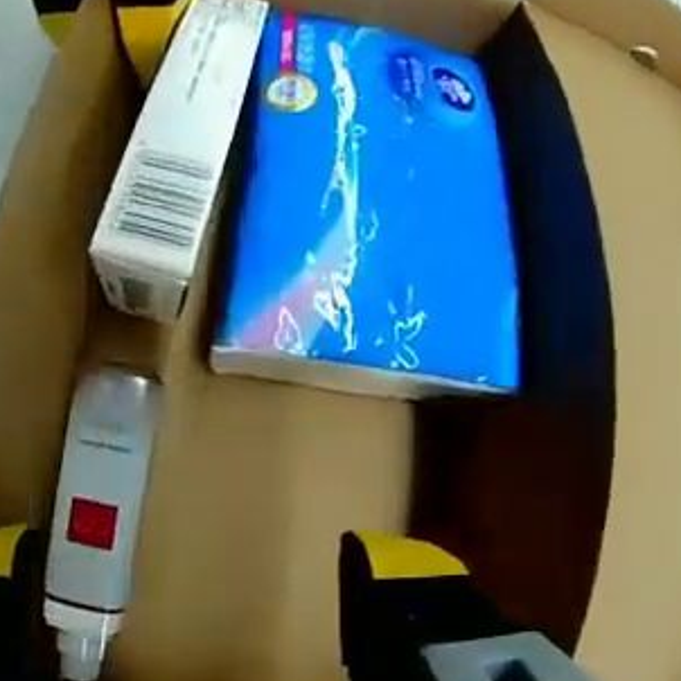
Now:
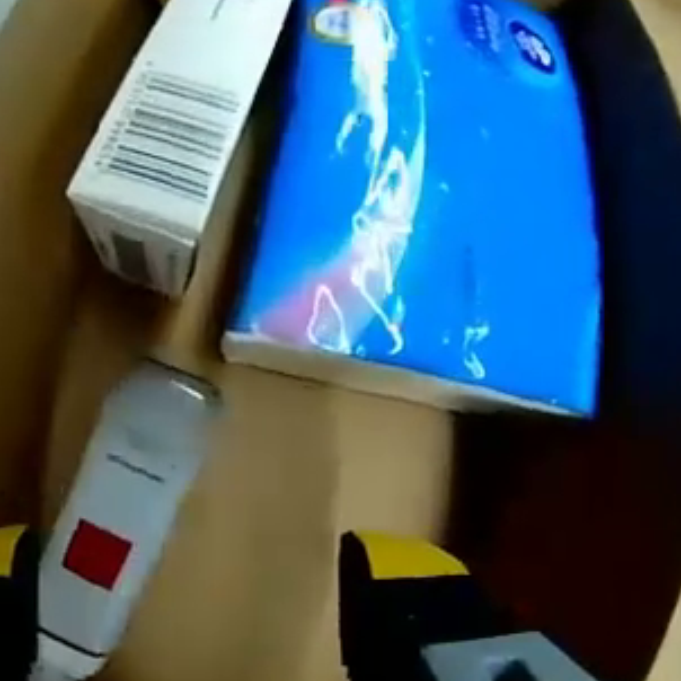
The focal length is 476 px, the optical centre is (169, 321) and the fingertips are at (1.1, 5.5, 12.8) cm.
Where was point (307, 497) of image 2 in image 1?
[279, 478]
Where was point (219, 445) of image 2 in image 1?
[208, 440]
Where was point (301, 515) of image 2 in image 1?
[274, 493]
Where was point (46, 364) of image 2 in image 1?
[70, 388]
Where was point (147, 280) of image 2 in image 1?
[147, 311]
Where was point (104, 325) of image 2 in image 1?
[112, 350]
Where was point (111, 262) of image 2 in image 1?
[118, 299]
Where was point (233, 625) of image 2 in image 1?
[221, 591]
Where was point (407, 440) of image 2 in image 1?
[365, 427]
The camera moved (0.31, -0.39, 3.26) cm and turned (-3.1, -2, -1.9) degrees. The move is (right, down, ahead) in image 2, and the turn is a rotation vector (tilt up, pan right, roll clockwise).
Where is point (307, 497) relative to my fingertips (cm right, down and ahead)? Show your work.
In image 1: (279, 478)
Lens distortion: large, but it has little effect on this depth
With the camera's turn undone = (279, 478) rotated by (3.1, 2, 1.9) degrees = (290, 455)
Shift in y = 455 - 497 = -42 px
Pixels from centre = 455 - 321 = 134 px
Depth = (focal length * move down - pixels from centre * move ahead) / shift = (476 * (-0.39) - 134 * 3.26) / (-42) = (-185.64 - 436.84) / (-42) = -622.48 / (-42) = 14.8 cm
Right of the camera: about 4.6 cm
Down from the camera: about 5.9 cm
Offset = (right, down, depth) - fingertips = (4.6, 5.9, 14.8) - (1.1, 5.5, 12.8) = (3.5, 0.4, 2.0) cm
Between the fingers? no
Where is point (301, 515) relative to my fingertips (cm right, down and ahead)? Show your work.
In image 1: (274, 493)
Lens distortion: large, but it has little effect on this depth
With the camera's turn undone = (274, 493) rotated by (3.1, 2, 1.9) degrees = (284, 469)
Shift in y = 469 - 515 = -46 px
Pixels from centre = 469 - 321 = 148 px
Depth = (focal length * move down - pixels from centre * move ahead) / shift = (476 * (-0.39) - 148 * 3.26) / (-46) = (-185.64 - 482.48) / (-46) = -668.12 / (-46) = 14.5 cm
Right of the camera: about 4.4 cm
Down from the camera: about 6.4 cm
Offset = (right, down, depth) - fingertips = (4.4, 6.4, 14.5) - (1.1, 5.5, 12.8) = (3.3, 0.9, 1.7) cm
Between the fingers? no
